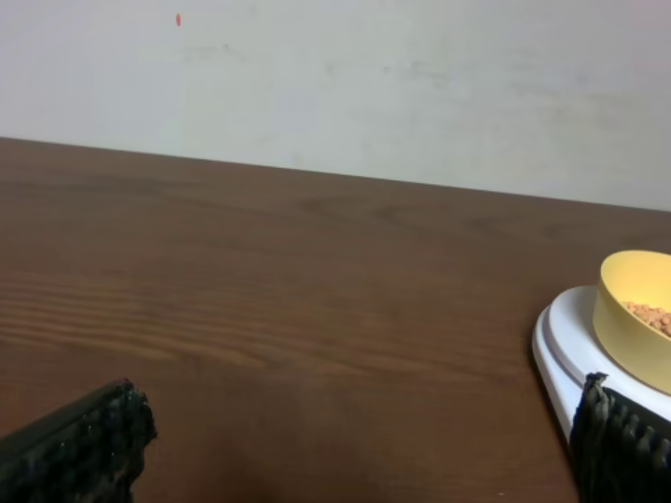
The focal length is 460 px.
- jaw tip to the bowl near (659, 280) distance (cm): 33.4
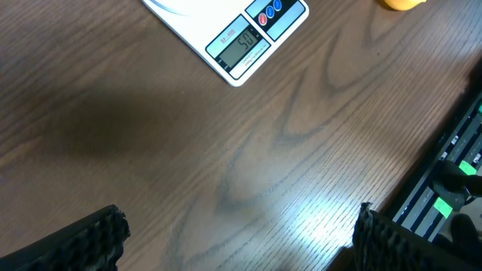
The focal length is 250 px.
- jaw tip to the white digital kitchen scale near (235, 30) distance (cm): 26.8
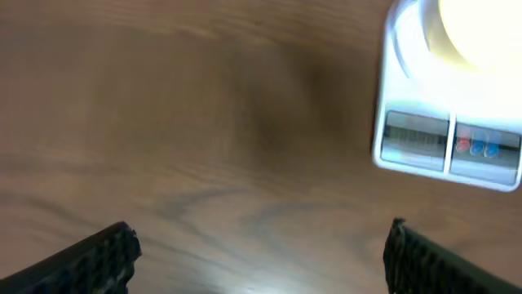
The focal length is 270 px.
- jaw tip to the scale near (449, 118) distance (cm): 27.9
